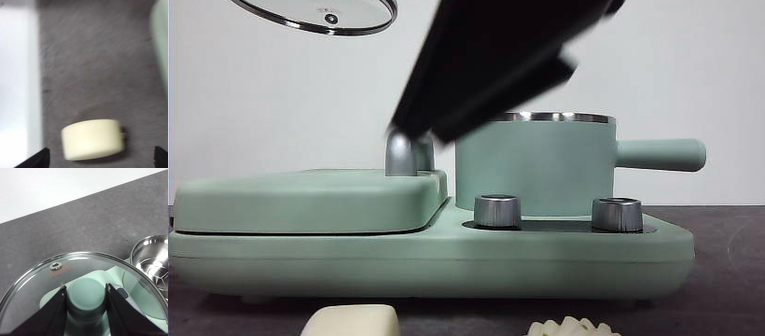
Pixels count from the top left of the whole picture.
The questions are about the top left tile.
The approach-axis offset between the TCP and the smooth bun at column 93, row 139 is 0.063 m.
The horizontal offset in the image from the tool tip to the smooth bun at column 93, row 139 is 0.009 m to the left.
